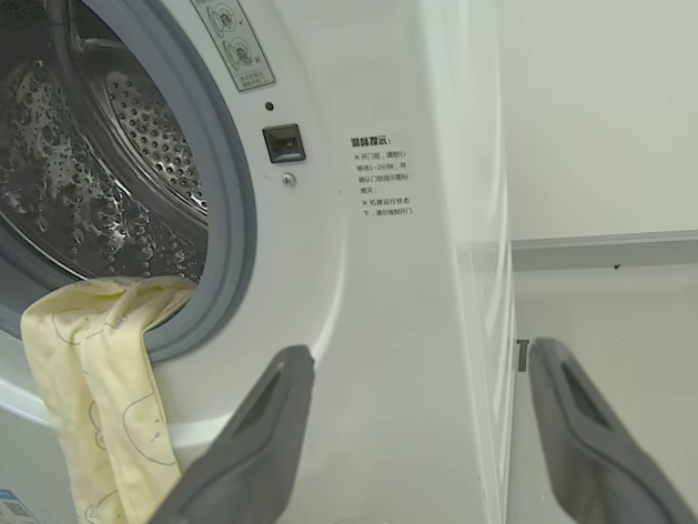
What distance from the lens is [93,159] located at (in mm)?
608

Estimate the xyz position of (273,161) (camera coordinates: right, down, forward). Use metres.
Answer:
(-0.045, -0.061, 0.347)

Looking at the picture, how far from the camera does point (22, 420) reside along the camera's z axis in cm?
54.4

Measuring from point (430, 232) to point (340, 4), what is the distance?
12.8cm

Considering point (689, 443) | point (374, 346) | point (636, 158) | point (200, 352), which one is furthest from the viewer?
point (636, 158)

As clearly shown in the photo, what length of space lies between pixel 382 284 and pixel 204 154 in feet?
0.452

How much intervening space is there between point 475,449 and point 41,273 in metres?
0.428

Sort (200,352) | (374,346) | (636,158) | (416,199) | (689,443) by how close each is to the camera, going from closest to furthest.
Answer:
(416,199) → (374,346) → (200,352) → (689,443) → (636,158)

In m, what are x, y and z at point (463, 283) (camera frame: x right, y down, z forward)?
(0.073, 0.014, 0.341)

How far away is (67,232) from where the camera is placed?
23.39 inches

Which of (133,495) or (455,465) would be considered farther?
(133,495)

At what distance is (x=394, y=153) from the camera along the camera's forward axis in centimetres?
30.0

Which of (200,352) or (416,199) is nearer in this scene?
(416,199)

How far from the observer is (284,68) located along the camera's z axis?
12.42 inches

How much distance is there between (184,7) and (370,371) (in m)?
0.252

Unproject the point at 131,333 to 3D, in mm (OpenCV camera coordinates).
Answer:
(-175, 59, 464)

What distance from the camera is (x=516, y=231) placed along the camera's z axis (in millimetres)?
940

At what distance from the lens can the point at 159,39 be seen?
0.327 metres

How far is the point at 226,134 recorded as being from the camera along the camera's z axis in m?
0.350

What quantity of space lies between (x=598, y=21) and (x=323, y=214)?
0.627m

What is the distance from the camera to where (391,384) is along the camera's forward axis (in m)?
0.387

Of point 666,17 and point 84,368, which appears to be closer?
point 84,368

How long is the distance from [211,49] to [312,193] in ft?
0.323
